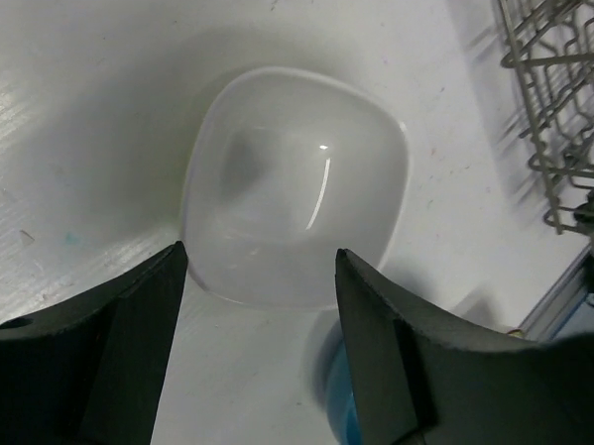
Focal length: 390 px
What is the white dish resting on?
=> The white dish is resting on a pale, flat surface.
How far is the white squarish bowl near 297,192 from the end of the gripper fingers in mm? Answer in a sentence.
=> That's about 75 millimeters.
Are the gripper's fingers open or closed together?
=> The gripper's fingers are open, with a gap between them.
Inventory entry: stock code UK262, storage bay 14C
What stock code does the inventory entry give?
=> The stock code is UK262.
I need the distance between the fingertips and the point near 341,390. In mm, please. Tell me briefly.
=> About 142 millimeters.
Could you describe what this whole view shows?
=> Two dark gripper fingers reach in from the bottom of the view, around a white dish with rounded corners on a pale surface. Part of a blue object shows behind the right finger, and a metal wire rack sits in the upper right corner.
